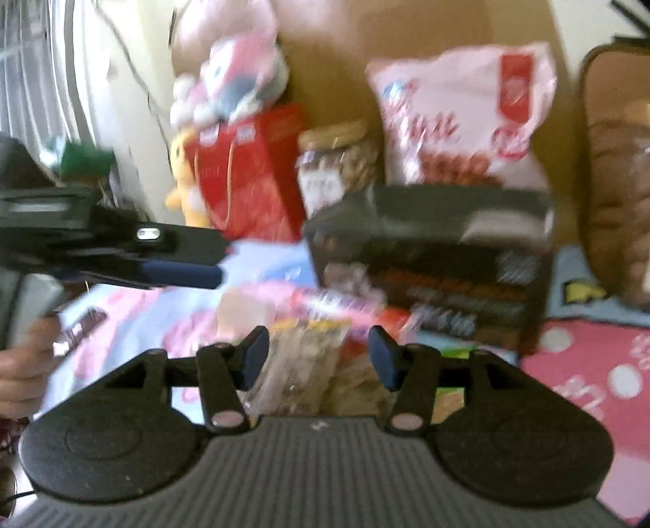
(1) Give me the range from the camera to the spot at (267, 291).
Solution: ~331mm
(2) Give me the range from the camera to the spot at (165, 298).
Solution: ~376mm
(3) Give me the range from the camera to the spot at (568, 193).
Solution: ~257mm
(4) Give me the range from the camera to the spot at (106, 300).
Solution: ~430mm
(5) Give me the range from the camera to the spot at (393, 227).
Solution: ~204mm
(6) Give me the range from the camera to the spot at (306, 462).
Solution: ~45mm
